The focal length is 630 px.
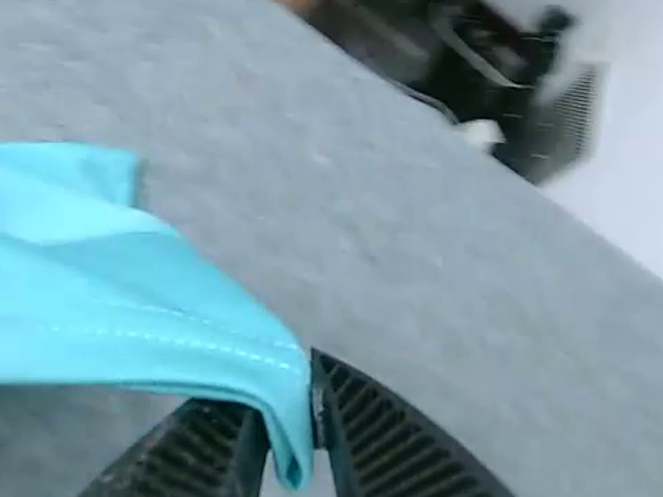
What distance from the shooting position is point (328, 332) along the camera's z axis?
413mm

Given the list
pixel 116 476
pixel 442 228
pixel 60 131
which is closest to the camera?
pixel 116 476

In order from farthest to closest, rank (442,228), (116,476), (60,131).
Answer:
(442,228)
(60,131)
(116,476)

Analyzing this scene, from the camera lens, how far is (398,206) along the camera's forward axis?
1.541 feet

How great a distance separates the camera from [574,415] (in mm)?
461

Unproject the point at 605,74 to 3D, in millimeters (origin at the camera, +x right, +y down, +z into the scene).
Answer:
(474, -302, 1094)

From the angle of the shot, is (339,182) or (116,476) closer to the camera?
(116,476)

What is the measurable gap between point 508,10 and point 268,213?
122.7 centimetres

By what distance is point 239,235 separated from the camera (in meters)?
0.414

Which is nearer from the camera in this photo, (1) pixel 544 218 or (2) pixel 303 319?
(2) pixel 303 319

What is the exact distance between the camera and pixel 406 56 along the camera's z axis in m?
1.365

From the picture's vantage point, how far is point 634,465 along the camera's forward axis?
1.523ft

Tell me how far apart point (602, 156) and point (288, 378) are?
0.978 m

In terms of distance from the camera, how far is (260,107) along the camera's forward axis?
456 mm

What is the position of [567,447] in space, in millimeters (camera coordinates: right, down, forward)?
(170, 143, 449)

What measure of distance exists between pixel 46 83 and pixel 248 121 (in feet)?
0.424

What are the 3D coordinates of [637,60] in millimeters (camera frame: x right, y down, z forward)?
(498, -307, 1029)

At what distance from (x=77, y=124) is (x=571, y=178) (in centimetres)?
83.3

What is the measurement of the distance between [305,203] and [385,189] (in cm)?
6.7

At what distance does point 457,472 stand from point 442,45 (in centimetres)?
136.1

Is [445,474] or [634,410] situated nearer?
[445,474]

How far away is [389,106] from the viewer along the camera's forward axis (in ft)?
1.644

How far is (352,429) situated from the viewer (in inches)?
4.15
